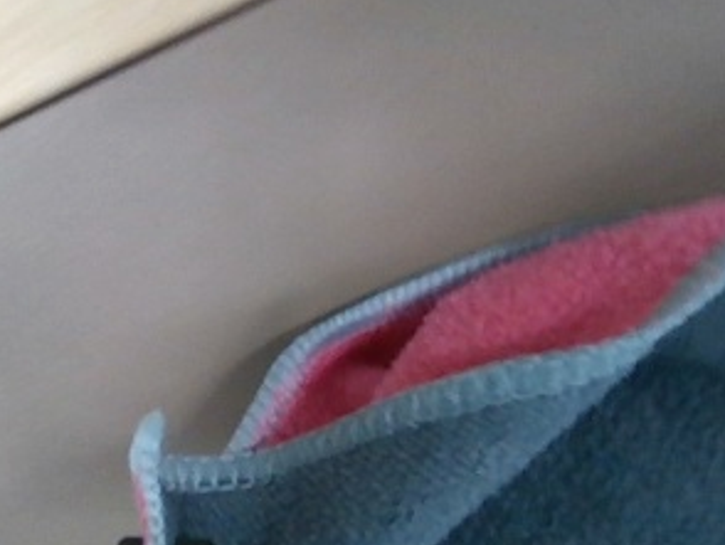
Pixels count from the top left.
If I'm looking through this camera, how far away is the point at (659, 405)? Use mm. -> 192 mm
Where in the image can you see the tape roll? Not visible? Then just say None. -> None
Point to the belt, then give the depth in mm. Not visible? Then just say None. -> None
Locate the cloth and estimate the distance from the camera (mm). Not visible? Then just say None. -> (669, 469), 190 mm
